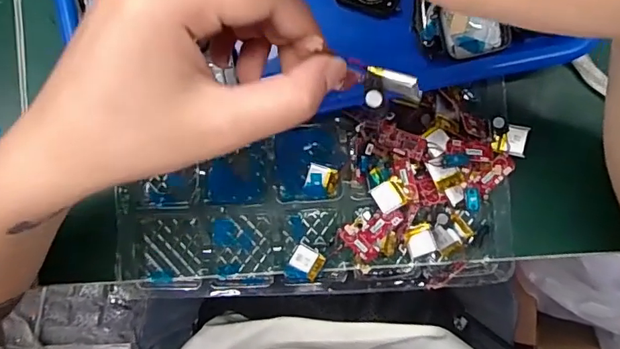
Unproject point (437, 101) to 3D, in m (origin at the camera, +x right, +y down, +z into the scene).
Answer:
(0.081, -0.047, 0.317)

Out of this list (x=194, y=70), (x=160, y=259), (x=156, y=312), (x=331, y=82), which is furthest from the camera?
(x=156, y=312)

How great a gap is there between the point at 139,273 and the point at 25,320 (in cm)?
70.4

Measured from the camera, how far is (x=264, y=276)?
0.344m

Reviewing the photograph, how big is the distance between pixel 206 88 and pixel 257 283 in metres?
0.201

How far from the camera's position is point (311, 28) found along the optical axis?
183mm

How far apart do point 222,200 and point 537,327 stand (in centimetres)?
60.3

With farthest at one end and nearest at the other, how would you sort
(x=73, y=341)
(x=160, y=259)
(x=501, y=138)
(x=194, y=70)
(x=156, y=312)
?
(x=73, y=341), (x=156, y=312), (x=160, y=259), (x=501, y=138), (x=194, y=70)

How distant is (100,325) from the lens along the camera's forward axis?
891 mm

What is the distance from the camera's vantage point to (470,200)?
1.035ft

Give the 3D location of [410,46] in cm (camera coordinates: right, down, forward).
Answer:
(6.5, -8.2, 31.9)

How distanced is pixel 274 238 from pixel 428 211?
105mm

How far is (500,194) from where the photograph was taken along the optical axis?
1.071 feet

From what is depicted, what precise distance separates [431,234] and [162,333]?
365mm

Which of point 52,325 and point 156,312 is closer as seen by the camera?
point 156,312

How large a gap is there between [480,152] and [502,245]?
64mm

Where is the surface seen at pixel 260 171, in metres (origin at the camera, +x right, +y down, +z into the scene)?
(-0.035, -0.002, 0.345)

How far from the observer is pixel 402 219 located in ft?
1.056

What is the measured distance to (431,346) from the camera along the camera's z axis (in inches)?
14.61

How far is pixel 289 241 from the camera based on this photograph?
1.125ft

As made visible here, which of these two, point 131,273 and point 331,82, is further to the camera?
point 131,273

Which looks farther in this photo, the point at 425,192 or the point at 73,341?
the point at 73,341

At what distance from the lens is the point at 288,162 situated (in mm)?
341
